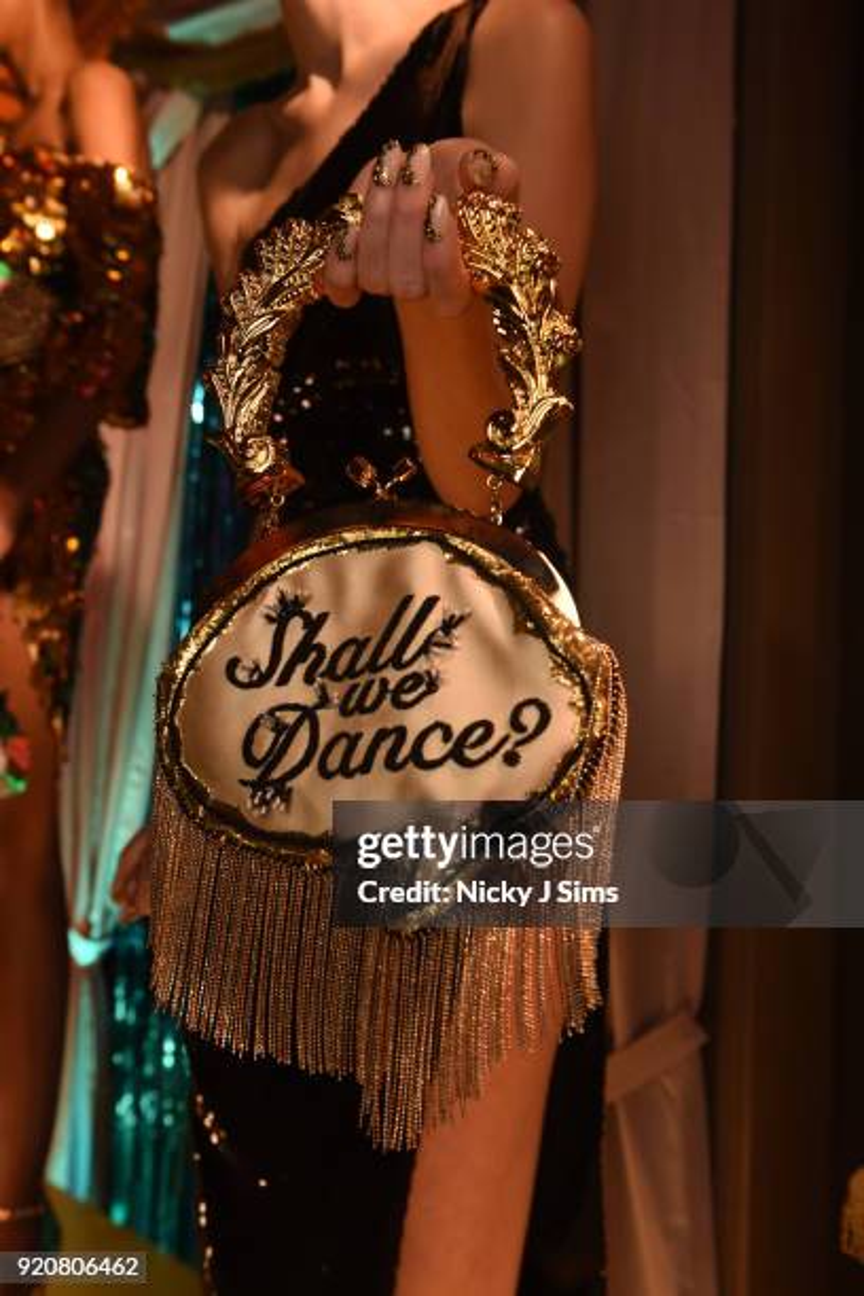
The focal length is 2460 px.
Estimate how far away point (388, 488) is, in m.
1.22
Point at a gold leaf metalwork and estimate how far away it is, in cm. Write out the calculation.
Location: (295, 284)
Opposite edges: (214, 369), (566, 318)
Apparent size = sqrt((566 - 214)^2 + (369 - 318)^2) = 356 px
True size ≈ 17.6 cm
Depth = focal length * true size / apparent size = 2460 * 17.6 / 356 = 121.6 cm
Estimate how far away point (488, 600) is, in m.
1.16
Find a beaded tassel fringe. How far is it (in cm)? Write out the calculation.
Location: (358, 977)
Opposite edges: (155, 947), (596, 994)
Apparent size = sqrt((596 - 155)^2 + (994 - 947)^2) = 443 px
True size ≈ 20.6 cm
Depth = focal length * true size / apparent size = 2460 * 20.6 / 443 = 114.4 cm
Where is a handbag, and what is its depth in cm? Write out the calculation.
Location: (371, 718)
Opposite edges: (371, 1134), (464, 202)
Apparent size = sqrt((464 - 371)^2 + (1134 - 202)^2) = 937 px
True size ≈ 44.3 cm
Depth = focal length * true size / apparent size = 2460 * 44.3 / 937 = 116.3 cm
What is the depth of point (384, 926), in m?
1.14
